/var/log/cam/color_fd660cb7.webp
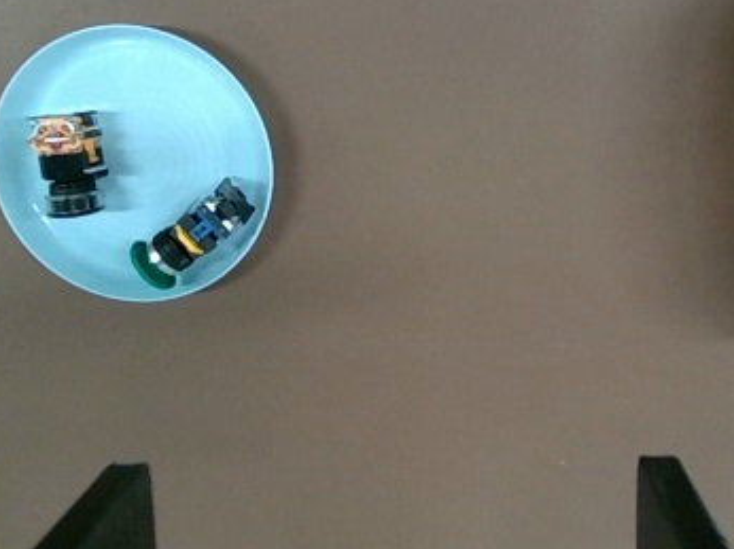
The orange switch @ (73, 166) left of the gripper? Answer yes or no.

Yes

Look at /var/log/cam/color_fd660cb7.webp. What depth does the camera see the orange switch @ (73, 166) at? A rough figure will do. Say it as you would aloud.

Fifty-two centimetres

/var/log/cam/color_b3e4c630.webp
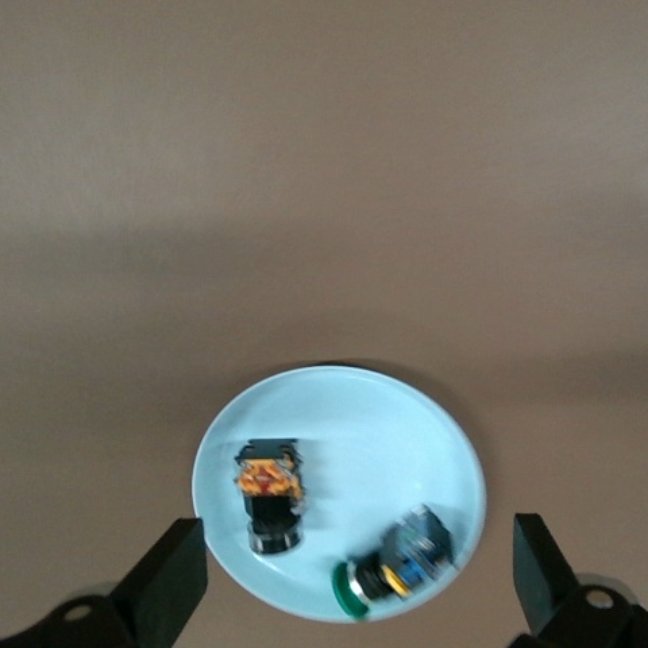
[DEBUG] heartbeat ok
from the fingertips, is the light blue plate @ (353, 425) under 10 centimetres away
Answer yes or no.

No

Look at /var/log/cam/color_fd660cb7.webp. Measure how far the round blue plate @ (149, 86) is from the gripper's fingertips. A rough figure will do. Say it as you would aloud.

Forty-three centimetres

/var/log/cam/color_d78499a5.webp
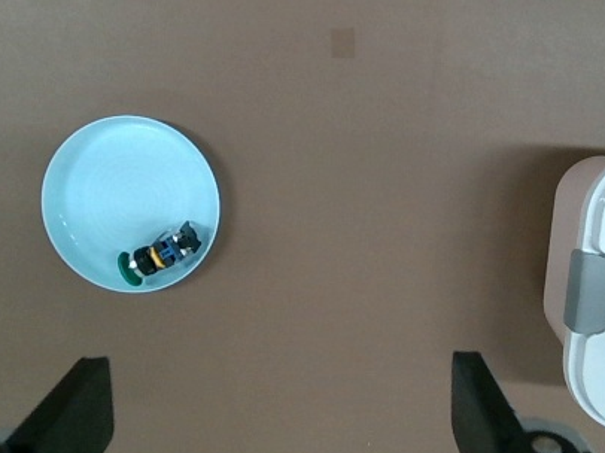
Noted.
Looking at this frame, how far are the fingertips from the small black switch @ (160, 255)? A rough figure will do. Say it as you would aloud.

Forty-four centimetres

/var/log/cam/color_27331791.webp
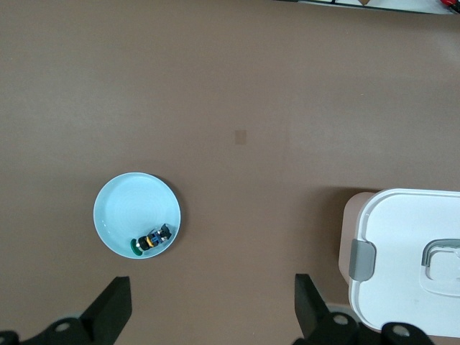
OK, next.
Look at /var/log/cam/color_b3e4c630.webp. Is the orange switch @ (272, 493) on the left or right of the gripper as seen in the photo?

Left

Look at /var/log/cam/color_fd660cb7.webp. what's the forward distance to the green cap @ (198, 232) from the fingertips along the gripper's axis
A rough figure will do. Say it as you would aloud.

Thirty-six centimetres

